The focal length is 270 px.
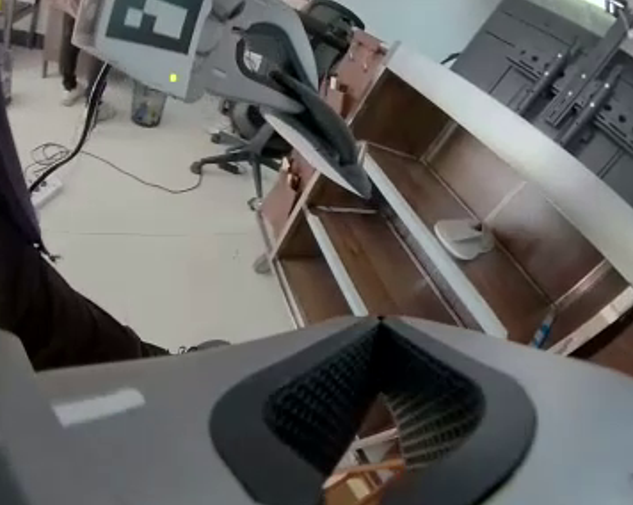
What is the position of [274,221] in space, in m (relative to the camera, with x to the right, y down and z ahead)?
(-0.175, -0.125, 1.139)

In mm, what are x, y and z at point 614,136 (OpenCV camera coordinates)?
(1003, -338, 500)

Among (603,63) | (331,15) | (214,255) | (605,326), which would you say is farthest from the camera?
(214,255)

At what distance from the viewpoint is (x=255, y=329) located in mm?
1103

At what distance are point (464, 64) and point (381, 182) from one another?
0.942m

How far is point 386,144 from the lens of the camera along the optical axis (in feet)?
2.700

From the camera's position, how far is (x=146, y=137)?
4.748ft

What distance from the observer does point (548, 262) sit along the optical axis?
61.5 centimetres

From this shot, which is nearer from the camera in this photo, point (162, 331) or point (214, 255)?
point (162, 331)

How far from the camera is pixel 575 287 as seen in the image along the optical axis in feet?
1.822

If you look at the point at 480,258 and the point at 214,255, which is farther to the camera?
the point at 214,255

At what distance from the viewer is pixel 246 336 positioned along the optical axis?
1.073 meters

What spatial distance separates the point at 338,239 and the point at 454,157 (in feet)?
1.701

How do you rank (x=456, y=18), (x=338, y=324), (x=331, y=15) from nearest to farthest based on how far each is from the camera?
(x=338, y=324)
(x=331, y=15)
(x=456, y=18)

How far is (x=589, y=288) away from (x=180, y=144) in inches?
79.46

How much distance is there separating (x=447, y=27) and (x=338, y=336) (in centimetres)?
350.8

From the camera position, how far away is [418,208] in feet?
2.007

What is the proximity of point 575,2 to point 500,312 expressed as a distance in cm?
336.0

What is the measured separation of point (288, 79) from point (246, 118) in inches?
49.56

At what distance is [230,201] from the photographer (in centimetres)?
145.2

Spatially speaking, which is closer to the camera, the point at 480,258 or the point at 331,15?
the point at 480,258

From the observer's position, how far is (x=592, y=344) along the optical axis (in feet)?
0.958

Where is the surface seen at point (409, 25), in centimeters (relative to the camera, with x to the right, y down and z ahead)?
(87.3, -233.2, 202.0)
